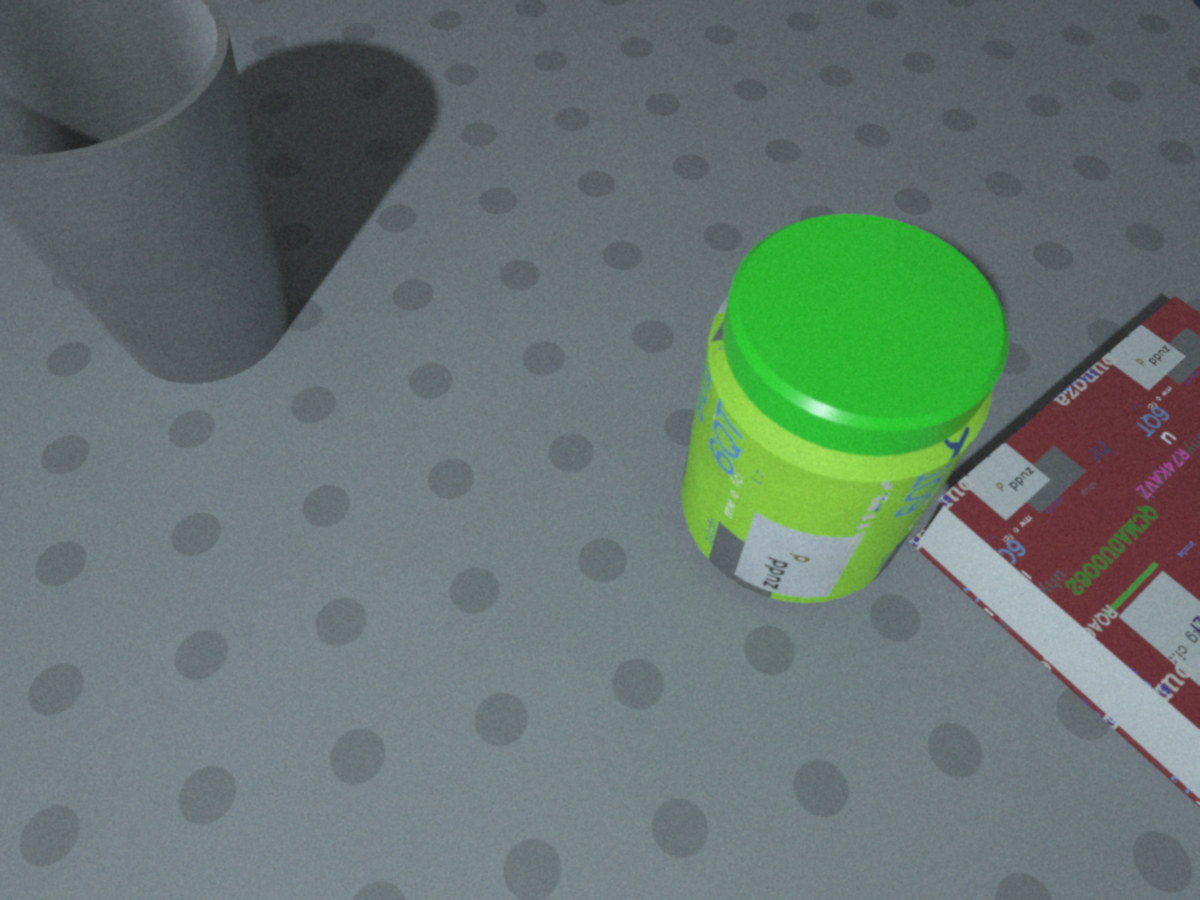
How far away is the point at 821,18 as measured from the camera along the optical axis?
447 mm

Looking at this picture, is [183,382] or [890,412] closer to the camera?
[890,412]

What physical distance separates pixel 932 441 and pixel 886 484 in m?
0.01

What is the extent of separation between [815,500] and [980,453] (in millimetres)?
119

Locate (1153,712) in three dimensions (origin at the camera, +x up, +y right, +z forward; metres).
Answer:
(-0.072, 0.153, 0.255)

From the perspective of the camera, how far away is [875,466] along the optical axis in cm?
21.8

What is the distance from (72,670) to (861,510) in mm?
232

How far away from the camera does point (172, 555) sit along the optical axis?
295 millimetres

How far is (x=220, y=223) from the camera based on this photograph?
0.28m

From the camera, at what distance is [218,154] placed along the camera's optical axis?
0.26m

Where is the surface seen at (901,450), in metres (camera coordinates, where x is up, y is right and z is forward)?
(0.000, 0.069, 0.213)

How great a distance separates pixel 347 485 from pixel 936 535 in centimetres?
19.1

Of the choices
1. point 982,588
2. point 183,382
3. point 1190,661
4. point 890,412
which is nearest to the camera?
point 890,412

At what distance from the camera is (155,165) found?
243mm

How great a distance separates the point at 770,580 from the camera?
0.898 ft

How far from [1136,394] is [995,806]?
0.453 ft

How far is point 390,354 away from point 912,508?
19.2 centimetres

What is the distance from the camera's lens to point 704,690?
274 mm

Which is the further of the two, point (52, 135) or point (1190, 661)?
point (52, 135)

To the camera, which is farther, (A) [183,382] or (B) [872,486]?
(A) [183,382]

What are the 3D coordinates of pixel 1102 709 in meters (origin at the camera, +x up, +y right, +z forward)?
(-0.076, 0.148, 0.272)

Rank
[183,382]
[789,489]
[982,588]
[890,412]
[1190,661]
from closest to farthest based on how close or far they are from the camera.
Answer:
[890,412] → [789,489] → [1190,661] → [982,588] → [183,382]

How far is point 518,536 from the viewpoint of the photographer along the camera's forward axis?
0.30m
